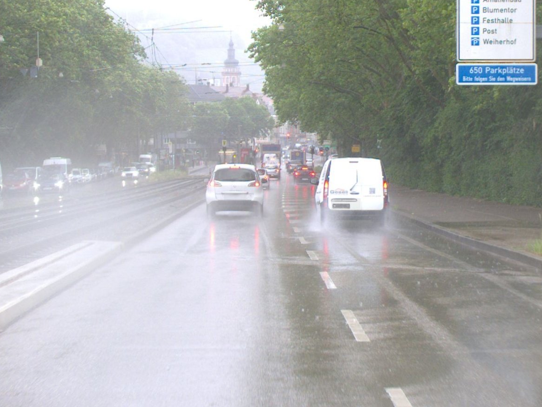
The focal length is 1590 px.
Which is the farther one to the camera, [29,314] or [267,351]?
[29,314]

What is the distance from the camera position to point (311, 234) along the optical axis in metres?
38.9

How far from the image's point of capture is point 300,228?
38897 millimetres

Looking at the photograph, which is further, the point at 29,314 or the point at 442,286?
the point at 442,286

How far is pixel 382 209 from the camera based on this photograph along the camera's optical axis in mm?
39535

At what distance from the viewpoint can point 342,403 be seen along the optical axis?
33.7 feet

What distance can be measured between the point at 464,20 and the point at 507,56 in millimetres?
1356

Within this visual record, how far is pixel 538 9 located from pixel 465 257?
20.4ft

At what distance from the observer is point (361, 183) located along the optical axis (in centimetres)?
3962

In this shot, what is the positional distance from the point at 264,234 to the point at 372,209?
9291mm

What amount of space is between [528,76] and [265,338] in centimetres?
2537

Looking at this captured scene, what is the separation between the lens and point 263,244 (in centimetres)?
4848

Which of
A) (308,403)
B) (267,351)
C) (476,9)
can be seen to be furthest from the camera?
(476,9)

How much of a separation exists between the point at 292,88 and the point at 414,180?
373 cm

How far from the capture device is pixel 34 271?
20.1m

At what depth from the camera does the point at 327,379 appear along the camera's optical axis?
448 inches

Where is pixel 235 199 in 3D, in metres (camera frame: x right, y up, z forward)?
(-1.09, 0.14, 48.43)

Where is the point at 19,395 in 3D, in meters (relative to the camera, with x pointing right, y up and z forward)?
(-1.67, -1.26, 10.59)

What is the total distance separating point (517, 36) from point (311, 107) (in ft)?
17.3

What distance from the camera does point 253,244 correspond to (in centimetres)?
4848

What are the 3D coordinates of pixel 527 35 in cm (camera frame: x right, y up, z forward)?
(620, 402, 3826)

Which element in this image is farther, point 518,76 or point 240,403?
point 518,76

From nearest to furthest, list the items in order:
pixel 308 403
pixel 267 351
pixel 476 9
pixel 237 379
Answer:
pixel 308 403
pixel 237 379
pixel 267 351
pixel 476 9
